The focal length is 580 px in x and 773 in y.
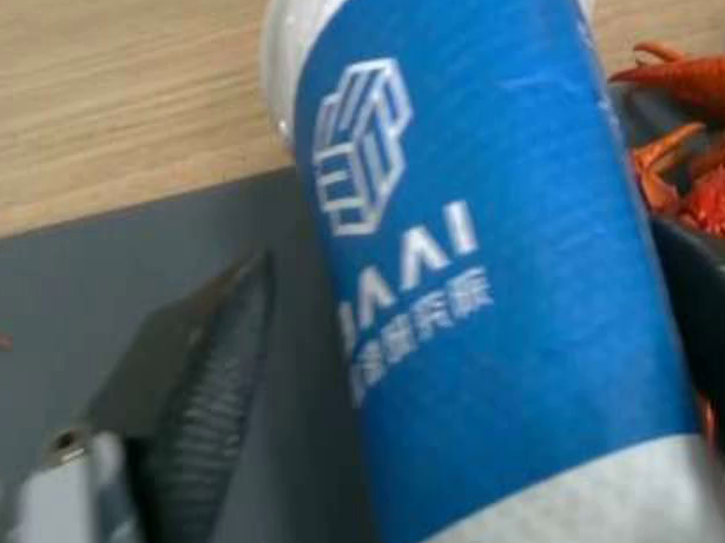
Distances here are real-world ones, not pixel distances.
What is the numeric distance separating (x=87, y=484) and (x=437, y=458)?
2.09 inches

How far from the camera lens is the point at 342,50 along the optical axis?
0.399 feet

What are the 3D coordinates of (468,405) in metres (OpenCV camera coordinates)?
(0.018, 0.017, 0.097)

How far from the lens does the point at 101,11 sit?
0.936 feet

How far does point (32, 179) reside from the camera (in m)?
0.23

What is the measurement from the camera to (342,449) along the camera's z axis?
158 millimetres

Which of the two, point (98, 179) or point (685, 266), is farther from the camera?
point (98, 179)

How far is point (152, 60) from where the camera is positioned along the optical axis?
26.0cm

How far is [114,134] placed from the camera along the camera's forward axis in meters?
0.24

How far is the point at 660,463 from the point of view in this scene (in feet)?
0.29

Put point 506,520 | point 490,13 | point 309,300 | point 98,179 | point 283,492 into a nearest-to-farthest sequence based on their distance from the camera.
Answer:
point 506,520
point 490,13
point 283,492
point 309,300
point 98,179

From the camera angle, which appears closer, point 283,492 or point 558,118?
point 558,118

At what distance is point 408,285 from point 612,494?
4.3 centimetres

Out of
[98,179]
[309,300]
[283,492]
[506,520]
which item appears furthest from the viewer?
[98,179]

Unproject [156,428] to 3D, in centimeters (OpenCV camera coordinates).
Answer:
(-3.2, 1.8, 9.3)

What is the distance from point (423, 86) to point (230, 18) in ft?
0.62

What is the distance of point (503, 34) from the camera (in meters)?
0.11

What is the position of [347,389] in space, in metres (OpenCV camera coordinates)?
(-0.004, 0.025, 0.166)

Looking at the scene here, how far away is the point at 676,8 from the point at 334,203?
0.709ft

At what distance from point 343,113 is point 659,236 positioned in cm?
7.1

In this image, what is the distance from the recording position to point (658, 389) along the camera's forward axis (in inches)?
3.66

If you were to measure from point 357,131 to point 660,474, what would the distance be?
72 millimetres

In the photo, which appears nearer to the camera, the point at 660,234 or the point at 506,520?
the point at 506,520
